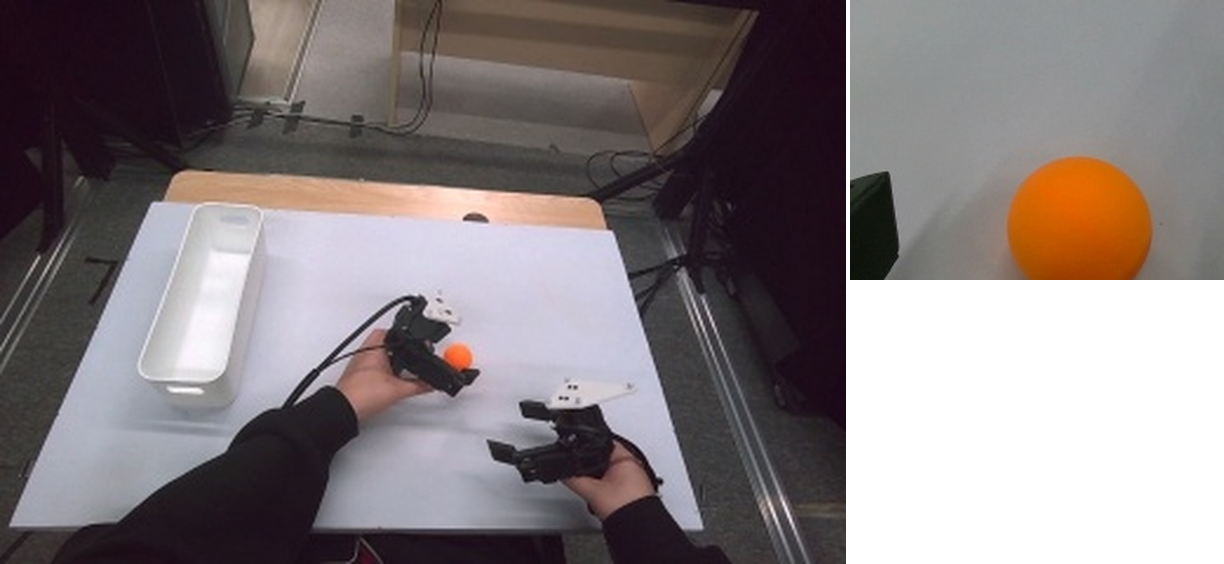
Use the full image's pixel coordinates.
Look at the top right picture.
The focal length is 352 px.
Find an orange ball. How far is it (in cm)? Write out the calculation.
Location: (1080, 228)
Endpoints: (1007, 228), (1151, 228)
Size in pixels = 1151 - 1007 = 144 px
Actual size ≈ 3.7 cm
Distance = focal length * actual size / size in pixels = 352 * 3.7 / 144 = 9.0 cm
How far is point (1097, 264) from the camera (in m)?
0.085
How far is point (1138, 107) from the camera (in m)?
0.153
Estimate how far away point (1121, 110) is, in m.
0.150
